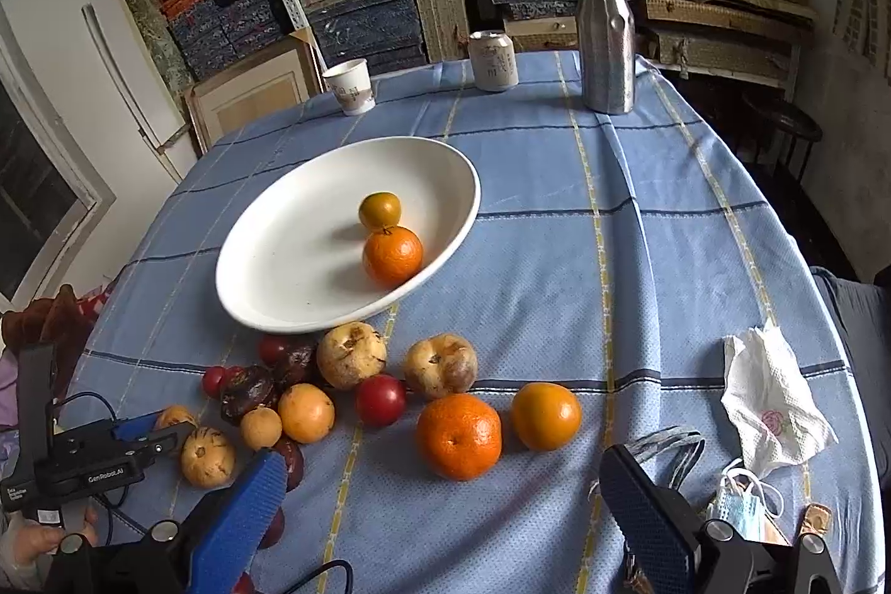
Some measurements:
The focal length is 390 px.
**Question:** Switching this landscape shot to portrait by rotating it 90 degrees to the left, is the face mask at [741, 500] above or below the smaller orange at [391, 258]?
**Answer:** above

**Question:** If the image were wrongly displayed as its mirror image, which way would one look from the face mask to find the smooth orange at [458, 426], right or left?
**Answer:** right

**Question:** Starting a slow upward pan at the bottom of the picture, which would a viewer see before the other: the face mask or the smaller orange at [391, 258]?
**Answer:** the face mask

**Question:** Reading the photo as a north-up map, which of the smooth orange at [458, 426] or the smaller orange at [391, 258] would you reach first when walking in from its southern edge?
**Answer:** the smooth orange

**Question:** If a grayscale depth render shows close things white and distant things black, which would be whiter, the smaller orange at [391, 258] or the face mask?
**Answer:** the face mask

